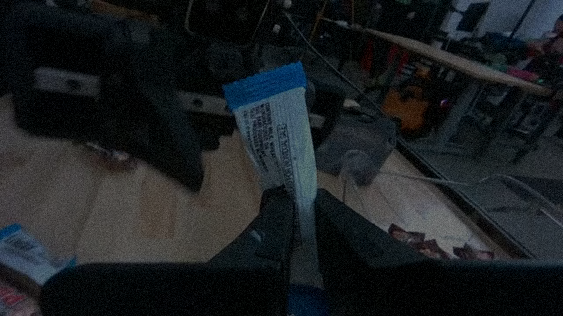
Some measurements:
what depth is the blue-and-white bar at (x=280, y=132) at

0.100 metres

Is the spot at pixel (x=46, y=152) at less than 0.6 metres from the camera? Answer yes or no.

Yes

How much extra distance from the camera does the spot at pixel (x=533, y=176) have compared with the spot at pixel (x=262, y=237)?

2.840 metres

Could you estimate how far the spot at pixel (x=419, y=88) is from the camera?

2.976 metres

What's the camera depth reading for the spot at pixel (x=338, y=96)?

0.206 metres

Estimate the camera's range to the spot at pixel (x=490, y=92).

2.813 metres

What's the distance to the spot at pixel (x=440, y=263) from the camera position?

0.036 metres

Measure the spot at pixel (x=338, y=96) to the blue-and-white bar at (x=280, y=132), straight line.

0.119 metres

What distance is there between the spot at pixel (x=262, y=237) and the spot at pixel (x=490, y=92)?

3.507 metres

